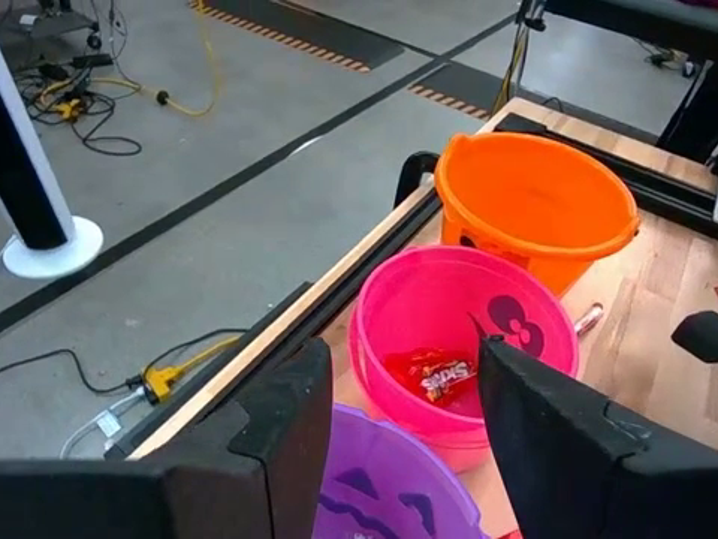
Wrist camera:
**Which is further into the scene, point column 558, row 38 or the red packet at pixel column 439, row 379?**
Point column 558, row 38.

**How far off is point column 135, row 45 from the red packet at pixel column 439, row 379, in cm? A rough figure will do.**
Approximately 303 centimeters.

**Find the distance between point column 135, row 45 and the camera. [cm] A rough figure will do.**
Approximately 274 centimeters.

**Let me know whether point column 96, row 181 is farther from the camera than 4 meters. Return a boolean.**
False

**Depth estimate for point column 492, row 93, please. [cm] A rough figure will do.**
Approximately 270 centimeters.

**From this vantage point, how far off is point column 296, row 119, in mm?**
Approximately 2330 millimeters.

